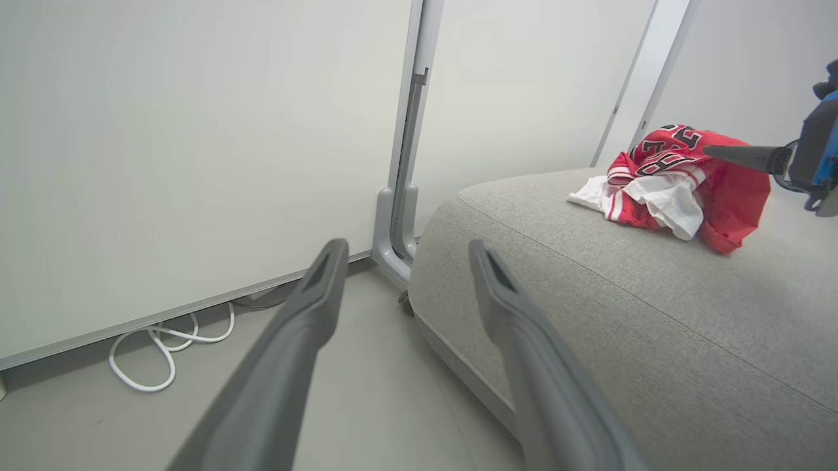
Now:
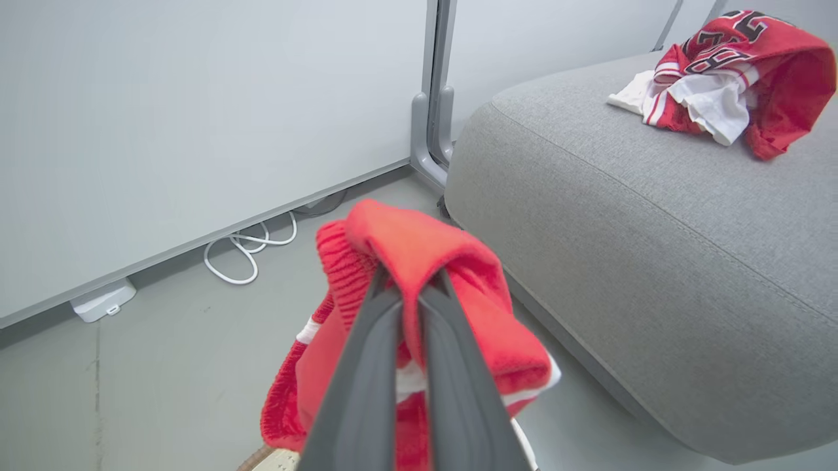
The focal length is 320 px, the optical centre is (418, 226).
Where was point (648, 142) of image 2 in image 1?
[614, 236]
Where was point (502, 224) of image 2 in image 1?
[473, 320]
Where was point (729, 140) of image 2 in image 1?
[689, 234]
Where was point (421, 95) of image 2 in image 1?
[387, 190]
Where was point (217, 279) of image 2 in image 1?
[119, 382]
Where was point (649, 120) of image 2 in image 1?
[611, 216]
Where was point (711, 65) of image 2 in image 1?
[660, 167]
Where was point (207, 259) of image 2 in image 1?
[112, 356]
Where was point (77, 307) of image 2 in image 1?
out of view
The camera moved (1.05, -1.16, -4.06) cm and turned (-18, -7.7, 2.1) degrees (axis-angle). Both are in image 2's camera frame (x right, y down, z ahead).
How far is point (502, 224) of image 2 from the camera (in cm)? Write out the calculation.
Same point in image 1: (473, 320)
Lens distortion: small
Corrected for the turn = (473, 320) rotated by (18, 7.7, -2.1) degrees = (517, 215)
Disparity in x = 517 - 502 = 15 px
Pixels from centre = 517 - 418 = 99 px
Depth = (focal length * move right - pixels from centre * move ahead) / disparity = (320 * 1.05 - 99 * (-4.06)) / 15 = (336 - (-401.94)) / 15 = 737.94 / 15 = 49.2 cm
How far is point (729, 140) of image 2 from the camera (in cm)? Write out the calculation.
Same point in image 1: (689, 234)
Lens distortion: too large to triangulate
Estimated depth ~ 34.5 cm
